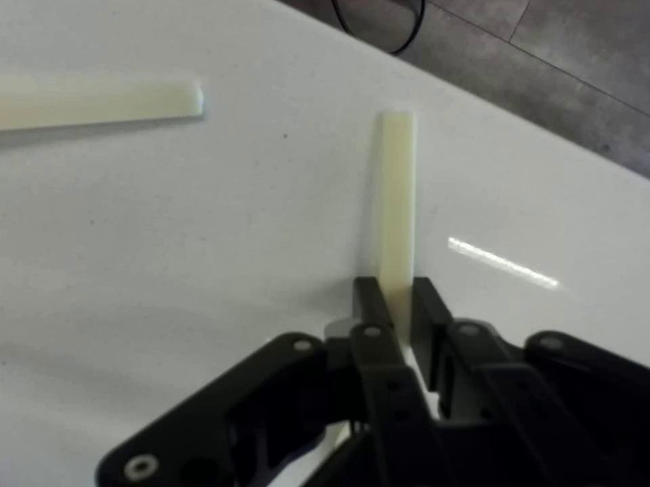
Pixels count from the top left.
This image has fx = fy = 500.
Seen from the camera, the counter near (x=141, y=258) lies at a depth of 0.164 meters.
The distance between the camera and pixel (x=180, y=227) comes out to 0.163 meters.
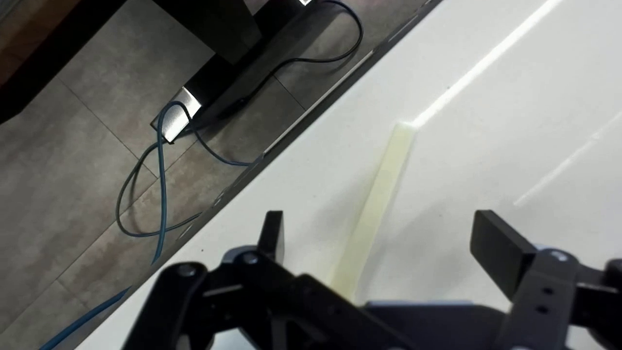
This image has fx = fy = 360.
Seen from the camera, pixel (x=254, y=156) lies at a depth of 1.076 meters.
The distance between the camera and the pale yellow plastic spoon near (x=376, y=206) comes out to 0.192 meters.
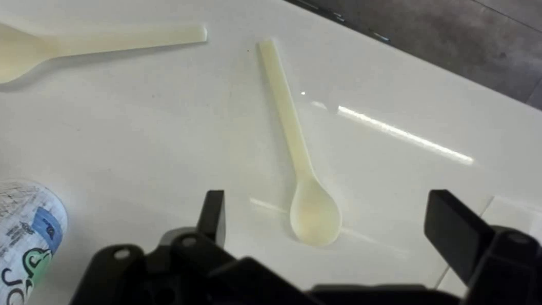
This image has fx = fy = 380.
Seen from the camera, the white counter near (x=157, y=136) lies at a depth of 0.250 meters.
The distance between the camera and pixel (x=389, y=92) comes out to 0.249 meters.
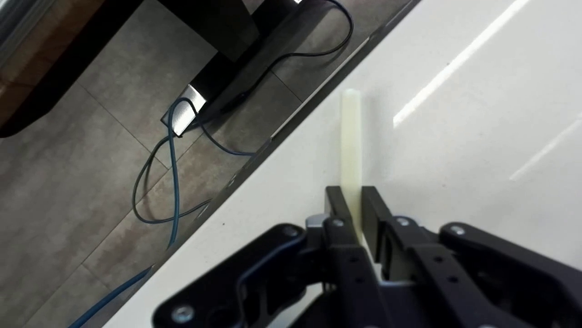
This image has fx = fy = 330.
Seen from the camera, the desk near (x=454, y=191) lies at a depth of 0.191 meters.
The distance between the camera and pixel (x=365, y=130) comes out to 0.190 meters.
